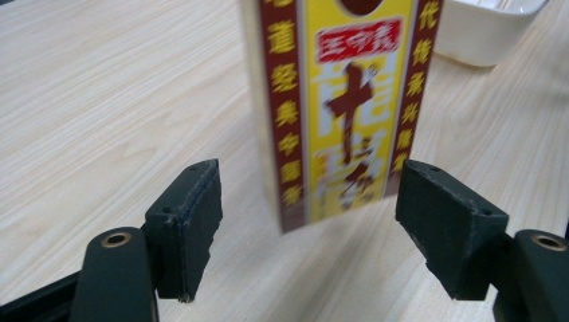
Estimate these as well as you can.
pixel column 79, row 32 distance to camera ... 0.315 metres
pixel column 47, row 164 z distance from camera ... 0.203 metres
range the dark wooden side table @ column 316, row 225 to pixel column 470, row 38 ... No dark wooden side table in this image
